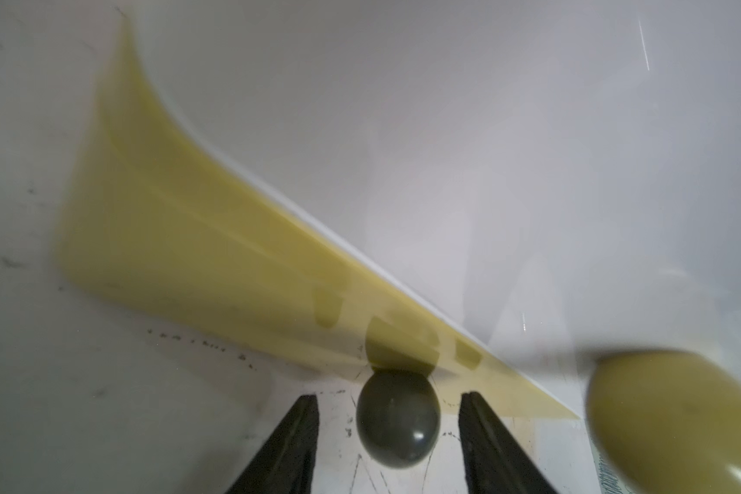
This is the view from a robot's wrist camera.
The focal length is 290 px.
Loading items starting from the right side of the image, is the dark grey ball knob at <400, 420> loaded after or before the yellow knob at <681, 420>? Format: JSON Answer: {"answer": "after"}
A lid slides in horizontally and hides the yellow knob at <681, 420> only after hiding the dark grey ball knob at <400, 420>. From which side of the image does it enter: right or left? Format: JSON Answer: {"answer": "left"}
